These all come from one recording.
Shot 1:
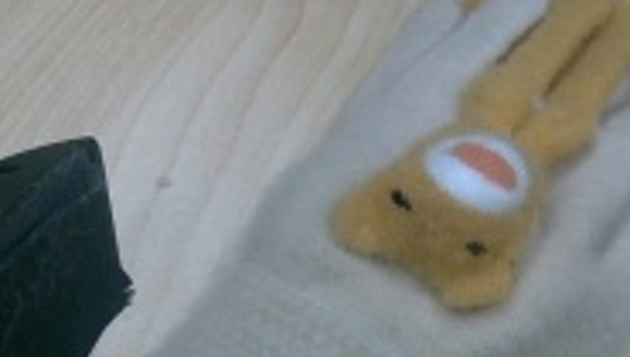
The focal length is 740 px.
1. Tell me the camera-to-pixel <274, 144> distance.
About 22.5 cm from the camera.
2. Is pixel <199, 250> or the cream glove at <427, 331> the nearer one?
The cream glove at <427, 331> is nearer.
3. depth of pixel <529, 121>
The depth is 17.8 cm.
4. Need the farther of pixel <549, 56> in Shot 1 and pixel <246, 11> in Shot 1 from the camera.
It's pixel <246, 11> in Shot 1.
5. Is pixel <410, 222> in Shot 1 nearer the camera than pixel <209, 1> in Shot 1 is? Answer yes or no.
yes
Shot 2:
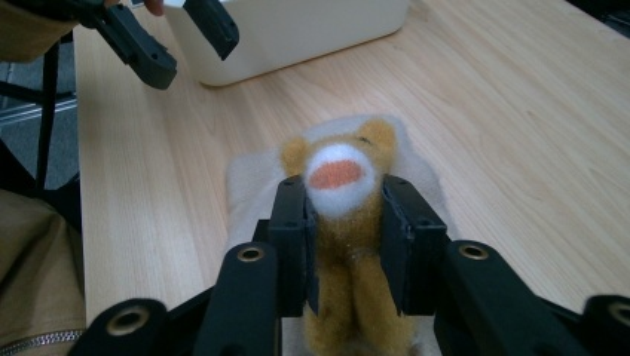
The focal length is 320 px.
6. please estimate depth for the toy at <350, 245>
7.9 cm, roughly.
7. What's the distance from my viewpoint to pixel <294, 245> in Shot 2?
Maybe 6.9 cm.
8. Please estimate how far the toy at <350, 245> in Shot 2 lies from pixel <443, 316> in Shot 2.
I'd say 2.5 cm.
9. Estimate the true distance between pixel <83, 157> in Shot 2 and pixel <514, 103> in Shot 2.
roughly 41.9 cm
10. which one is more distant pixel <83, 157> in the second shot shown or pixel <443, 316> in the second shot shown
Pixel <83, 157> in the second shot shown is further away.
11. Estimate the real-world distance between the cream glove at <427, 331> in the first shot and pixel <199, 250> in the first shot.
Close to 8.2 cm.
